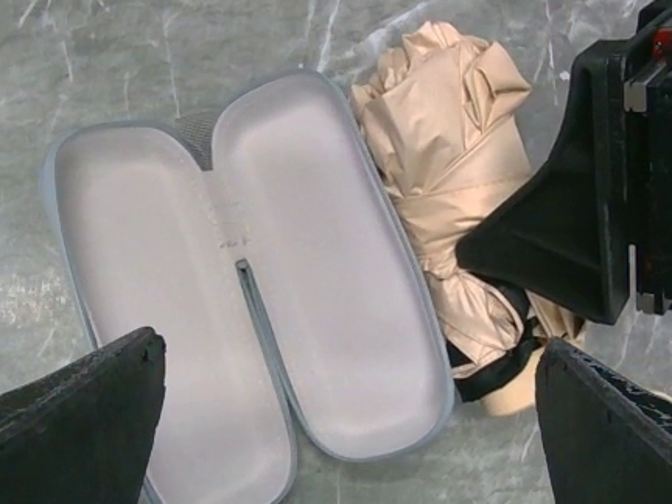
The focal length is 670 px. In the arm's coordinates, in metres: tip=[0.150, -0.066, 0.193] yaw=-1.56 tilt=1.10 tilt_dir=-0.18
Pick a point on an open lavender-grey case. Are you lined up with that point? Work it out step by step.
Open lavender-grey case: at (329, 280)
Where the gripper would land if lowered straight down: (233, 368)
Gap right in the picture ≈ 0.045 m
Gap up in the picture ≈ 0.045 m
Picture right, in the arm's axes = (cos(yaw), sin(yaw)) = (cos(-1.56), sin(-1.56)) = (0.011, -1.000)
Picture up, in the arm's axes = (-sin(yaw), cos(yaw)) = (1.000, 0.011)
Move = gap right × picture right + gap up × picture up = 0.045 × (0.011, -1.000) + 0.045 × (1.000, 0.011) = (0.045, -0.045) m
Target = tip + move = (0.150, -0.066) + (0.045, -0.045) = (0.195, -0.111) m
Length of the move = √(0.045² + (-0.045)²) = 0.064 m
Lined up (within 0.02 m)? 0.064 ≥ 0.02, so no
